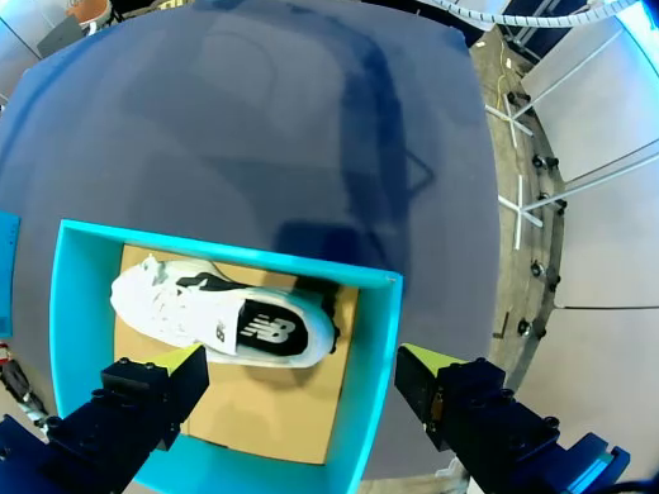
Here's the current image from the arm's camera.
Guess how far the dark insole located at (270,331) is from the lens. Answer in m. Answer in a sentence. Along the camera's viewing axis, the dark insole located at (270,331) is 0.287 meters out.
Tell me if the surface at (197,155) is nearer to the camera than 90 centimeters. Yes.
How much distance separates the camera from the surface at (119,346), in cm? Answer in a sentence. From the viewpoint of this photo, the surface at (119,346) is 29.9 centimeters away.
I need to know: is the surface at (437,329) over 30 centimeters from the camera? Yes.
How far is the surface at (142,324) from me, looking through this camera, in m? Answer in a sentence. The camera sees the surface at (142,324) at a depth of 0.251 meters.
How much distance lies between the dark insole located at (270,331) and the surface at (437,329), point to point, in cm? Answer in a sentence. From the dark insole located at (270,331) to the surface at (437,329) it is 23.6 centimeters.
